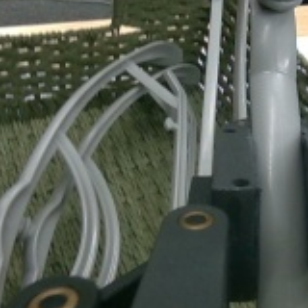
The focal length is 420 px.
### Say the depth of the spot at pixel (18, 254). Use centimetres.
27.8 cm

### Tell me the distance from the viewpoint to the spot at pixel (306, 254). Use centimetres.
8.6 cm

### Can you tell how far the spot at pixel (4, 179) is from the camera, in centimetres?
30.9 cm

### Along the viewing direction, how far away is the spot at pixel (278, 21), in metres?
0.116 m

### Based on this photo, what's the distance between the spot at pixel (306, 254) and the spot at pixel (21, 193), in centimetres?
15.5 cm

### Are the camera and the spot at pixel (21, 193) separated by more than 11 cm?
Yep

